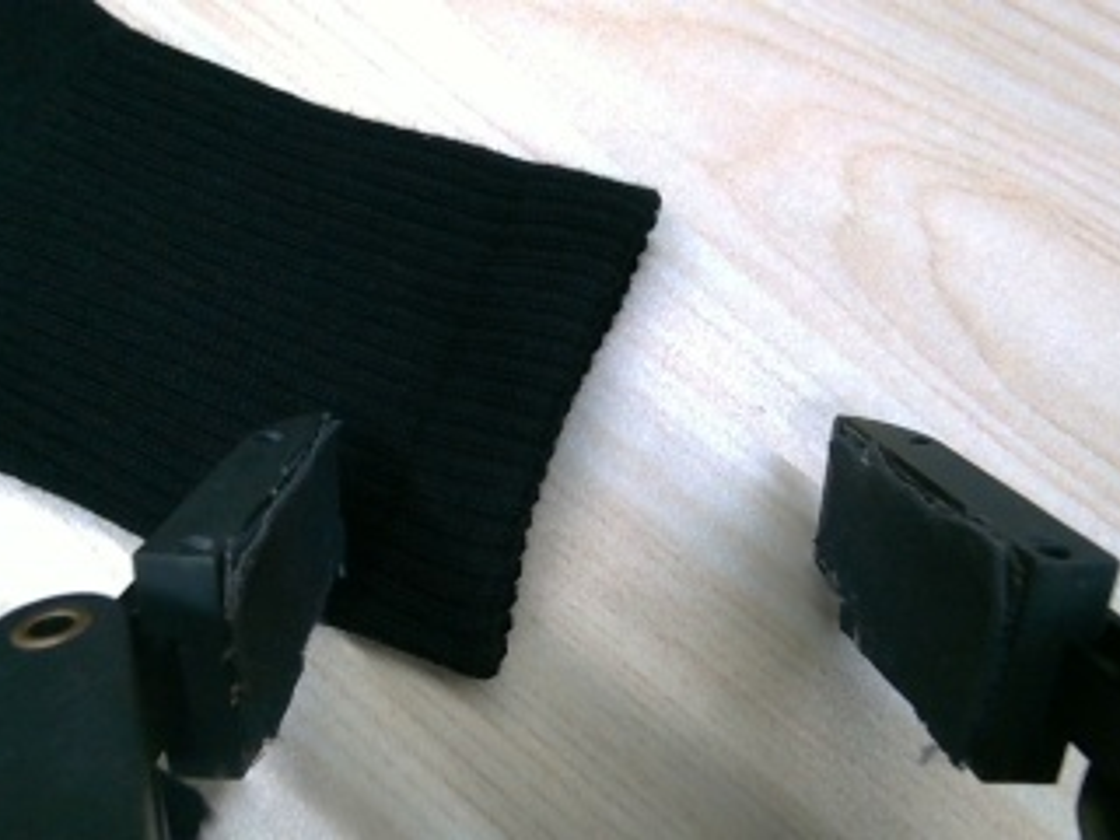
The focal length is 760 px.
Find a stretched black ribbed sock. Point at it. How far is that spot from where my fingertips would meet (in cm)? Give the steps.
Where the fingertips would meet: at (576, 463), depth ≈ 11.2 cm
Stretched black ribbed sock: at (124, 257), depth ≈ 12.1 cm
Ahead = object depth − fingertip depth = 12.1 − 11.2 = 0.9 cm
Right of the fingertips ≈ -7.2 cm
Down from the fingertips ≈ -3.2 cm
Straight-line distance = √(ahead² + right² + down²) = √(0.9² + (-7.2)² + (-3.2)²) = 7.9 cm
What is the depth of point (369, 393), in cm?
11.4
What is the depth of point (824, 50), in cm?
12.9
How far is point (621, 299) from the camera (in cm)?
11.7
